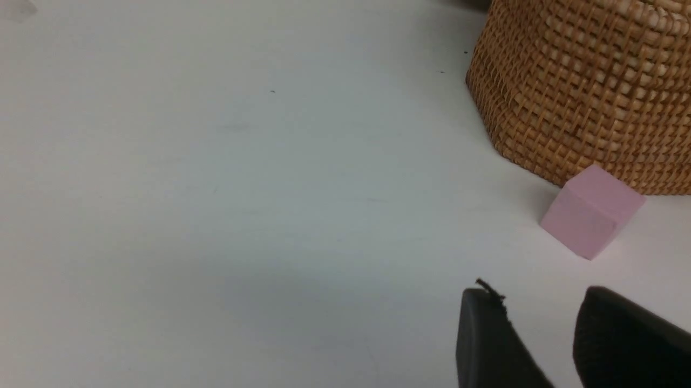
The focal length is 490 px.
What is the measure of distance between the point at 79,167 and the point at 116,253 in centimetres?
7.0

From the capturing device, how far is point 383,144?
33.0cm

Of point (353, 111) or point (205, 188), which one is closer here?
point (205, 188)

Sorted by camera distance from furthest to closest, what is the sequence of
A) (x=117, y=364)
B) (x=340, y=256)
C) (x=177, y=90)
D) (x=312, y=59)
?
(x=312, y=59), (x=177, y=90), (x=340, y=256), (x=117, y=364)

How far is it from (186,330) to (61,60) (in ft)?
0.808

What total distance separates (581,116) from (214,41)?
28.2 centimetres

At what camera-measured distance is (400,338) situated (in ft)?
0.740

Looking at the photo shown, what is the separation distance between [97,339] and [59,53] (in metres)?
0.246

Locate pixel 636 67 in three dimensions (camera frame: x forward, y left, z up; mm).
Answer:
(263, -155, 72)

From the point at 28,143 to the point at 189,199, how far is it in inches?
4.07

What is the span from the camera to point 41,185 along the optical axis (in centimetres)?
26.2

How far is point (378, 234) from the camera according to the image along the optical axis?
0.889ft

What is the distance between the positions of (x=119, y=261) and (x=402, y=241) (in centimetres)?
14.4

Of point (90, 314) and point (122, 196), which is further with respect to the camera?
point (122, 196)

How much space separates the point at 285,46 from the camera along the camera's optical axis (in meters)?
0.410

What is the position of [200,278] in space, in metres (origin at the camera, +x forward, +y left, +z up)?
(0.234, 0.070, -0.038)

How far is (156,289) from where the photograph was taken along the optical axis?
0.741 feet

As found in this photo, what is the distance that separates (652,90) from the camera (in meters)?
0.269

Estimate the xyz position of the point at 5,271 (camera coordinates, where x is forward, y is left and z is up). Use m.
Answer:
(0.221, 0.155, -0.033)

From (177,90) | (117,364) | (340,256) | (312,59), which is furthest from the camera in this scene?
(312,59)

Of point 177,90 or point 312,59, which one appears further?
point 312,59

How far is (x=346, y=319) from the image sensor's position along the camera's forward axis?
9.01 inches

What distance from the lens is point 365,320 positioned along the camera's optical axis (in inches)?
9.05
